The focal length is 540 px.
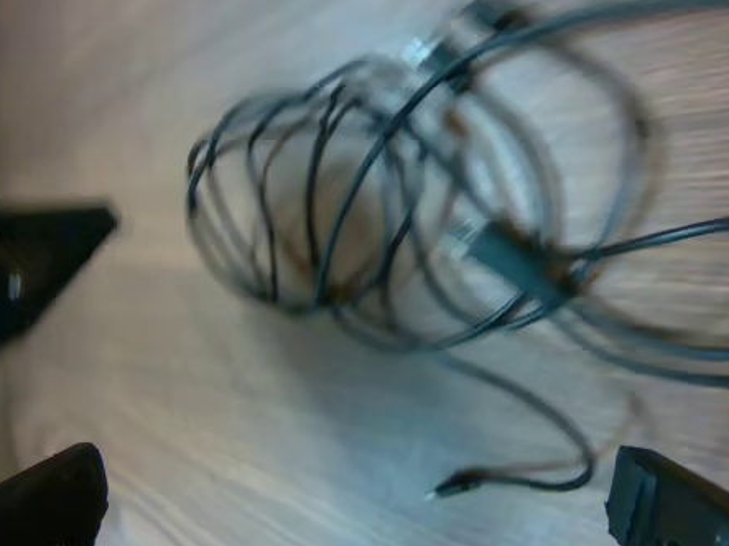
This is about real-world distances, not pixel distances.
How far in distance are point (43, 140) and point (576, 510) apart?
1.897 feet

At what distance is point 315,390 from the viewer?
305mm

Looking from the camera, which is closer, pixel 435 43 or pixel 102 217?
pixel 435 43

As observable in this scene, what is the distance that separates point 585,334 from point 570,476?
58 mm

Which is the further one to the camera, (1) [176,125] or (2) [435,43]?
(1) [176,125]

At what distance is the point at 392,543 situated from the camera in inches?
10.95

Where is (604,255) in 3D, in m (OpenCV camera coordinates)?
(0.087, -0.006, 0.193)

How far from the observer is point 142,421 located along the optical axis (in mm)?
459

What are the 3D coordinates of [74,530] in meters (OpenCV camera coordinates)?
(-0.046, 0.041, 0.084)

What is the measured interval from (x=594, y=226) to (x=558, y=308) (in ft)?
0.109

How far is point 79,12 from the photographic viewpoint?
1.499ft

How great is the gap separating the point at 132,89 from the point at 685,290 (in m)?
0.397

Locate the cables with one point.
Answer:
[389, 212]

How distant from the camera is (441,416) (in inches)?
9.78

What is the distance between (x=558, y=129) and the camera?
0.199m

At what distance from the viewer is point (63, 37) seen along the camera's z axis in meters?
0.486

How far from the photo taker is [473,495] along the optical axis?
0.241m

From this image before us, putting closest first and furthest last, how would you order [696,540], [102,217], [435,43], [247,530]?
[696,540]
[435,43]
[102,217]
[247,530]
